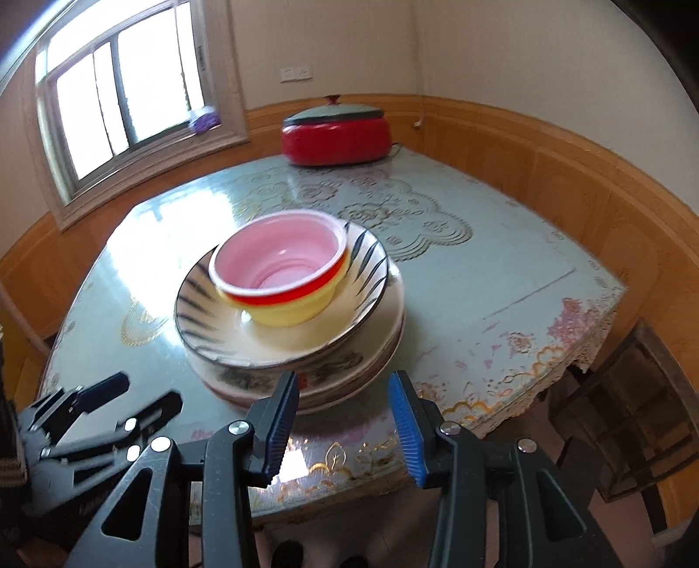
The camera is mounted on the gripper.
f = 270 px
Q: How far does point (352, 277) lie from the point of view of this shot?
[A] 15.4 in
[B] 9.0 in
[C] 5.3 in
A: [B] 9.0 in
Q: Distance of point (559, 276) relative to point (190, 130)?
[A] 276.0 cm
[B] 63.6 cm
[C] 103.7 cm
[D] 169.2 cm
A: [D] 169.2 cm
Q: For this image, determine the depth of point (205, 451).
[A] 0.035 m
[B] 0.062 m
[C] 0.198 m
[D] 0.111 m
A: [B] 0.062 m
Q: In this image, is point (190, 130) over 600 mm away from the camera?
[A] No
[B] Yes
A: [B] Yes
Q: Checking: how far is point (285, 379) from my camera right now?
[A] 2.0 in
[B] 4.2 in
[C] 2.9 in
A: [B] 4.2 in
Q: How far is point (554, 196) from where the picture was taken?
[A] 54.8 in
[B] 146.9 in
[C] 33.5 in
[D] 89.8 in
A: [C] 33.5 in
